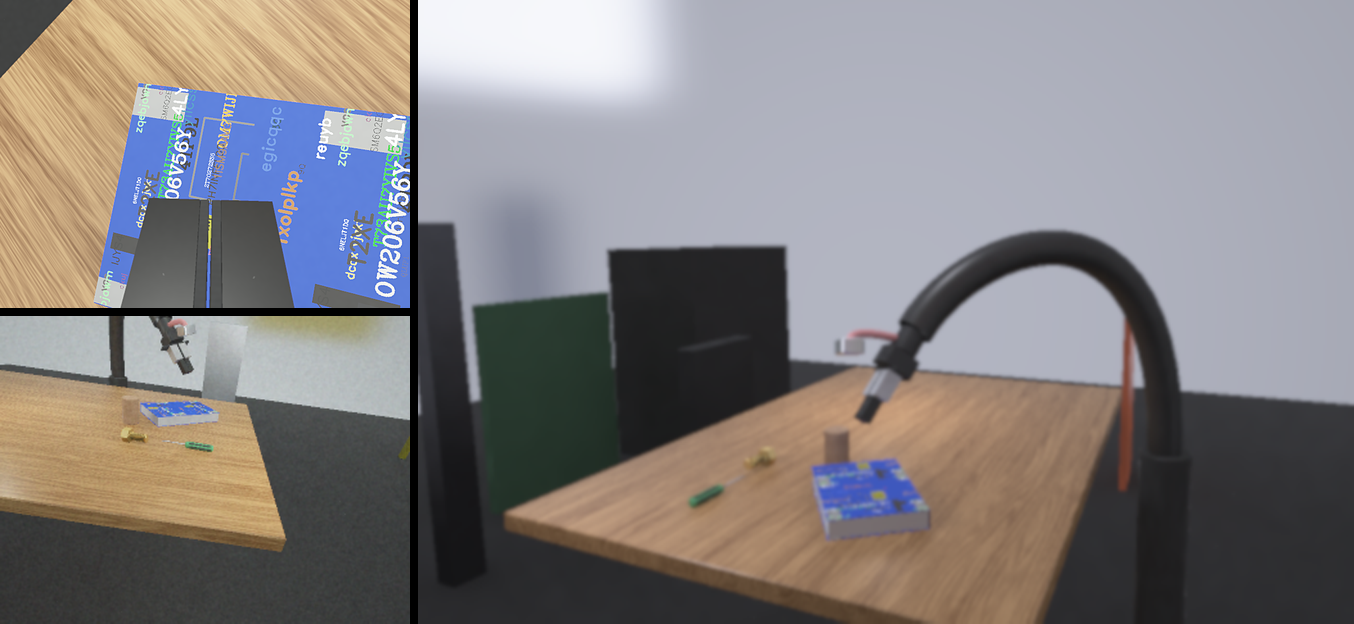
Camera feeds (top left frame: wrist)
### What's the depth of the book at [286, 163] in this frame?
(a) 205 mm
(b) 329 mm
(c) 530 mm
a

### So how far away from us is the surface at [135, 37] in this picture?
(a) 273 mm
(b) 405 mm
a

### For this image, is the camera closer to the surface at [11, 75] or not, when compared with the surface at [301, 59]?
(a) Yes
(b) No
b

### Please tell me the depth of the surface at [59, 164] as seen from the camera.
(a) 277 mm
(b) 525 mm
a

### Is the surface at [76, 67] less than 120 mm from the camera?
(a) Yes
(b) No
b

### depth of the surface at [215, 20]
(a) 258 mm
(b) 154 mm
a

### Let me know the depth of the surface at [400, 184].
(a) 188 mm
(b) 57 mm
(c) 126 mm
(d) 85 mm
a

